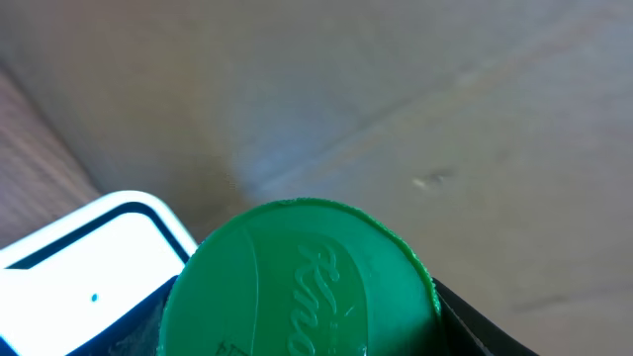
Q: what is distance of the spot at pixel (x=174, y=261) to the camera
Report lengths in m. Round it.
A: It's 0.18 m away.
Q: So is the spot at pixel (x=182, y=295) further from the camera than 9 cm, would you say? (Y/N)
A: N
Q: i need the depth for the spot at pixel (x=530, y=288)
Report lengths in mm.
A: 176 mm.
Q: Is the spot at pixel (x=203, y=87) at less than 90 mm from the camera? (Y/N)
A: N
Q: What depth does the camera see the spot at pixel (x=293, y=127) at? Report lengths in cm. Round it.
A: Its depth is about 19 cm.
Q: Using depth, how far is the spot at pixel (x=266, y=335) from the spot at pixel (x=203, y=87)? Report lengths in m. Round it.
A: Just about 0.18 m.
